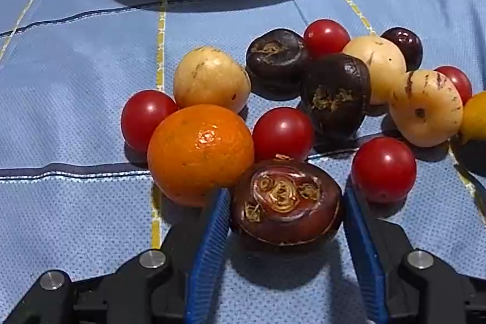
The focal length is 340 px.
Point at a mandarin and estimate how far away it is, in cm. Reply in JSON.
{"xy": [200, 153], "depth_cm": 12.6}
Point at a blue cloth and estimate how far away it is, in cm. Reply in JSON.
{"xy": [11, 189], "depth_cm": 13.9}
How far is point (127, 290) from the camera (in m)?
0.06
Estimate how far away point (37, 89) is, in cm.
19.2
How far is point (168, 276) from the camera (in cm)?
7.1
